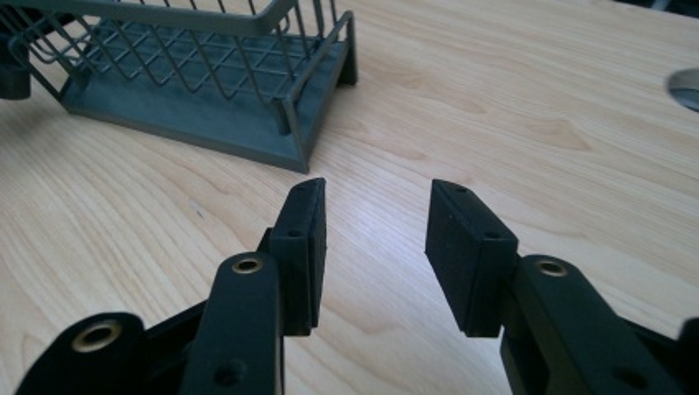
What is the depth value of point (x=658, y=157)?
21.2cm
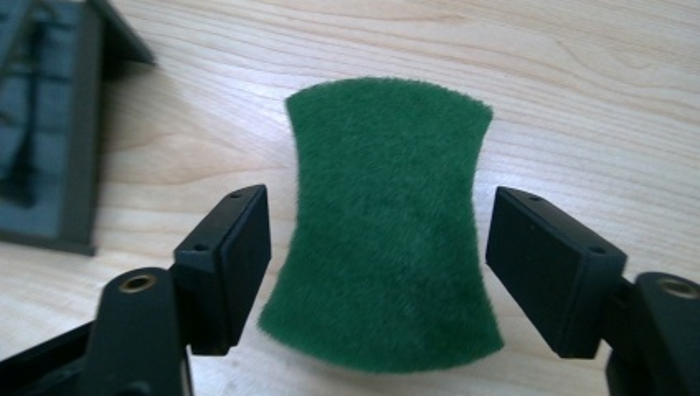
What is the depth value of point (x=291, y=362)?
13.5cm
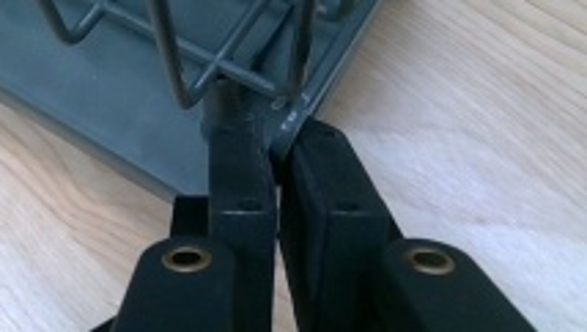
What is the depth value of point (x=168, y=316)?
6.1cm
